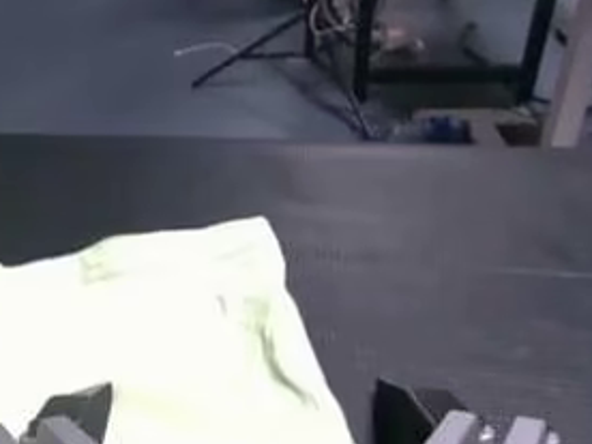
Input: What's the z-distance of the spot at column 502, row 142 from the camera?
Output: 1910 millimetres.
Input: Which is nearest the camera out of the spot at column 91, row 80 and the spot at column 144, row 194?
Output: The spot at column 144, row 194.
Input: distance from camera to the spot at column 365, row 314?
Output: 258 millimetres.
Input: Say how far the spot at column 22, row 264 is from the spot at column 502, row 142.
Output: 1773 millimetres.
Input: Checking: how far is the spot at column 329, row 393 from my camera right now?
Output: 223 millimetres.
Input: depth from camera for the spot at column 563, row 354
Output: 247 millimetres.
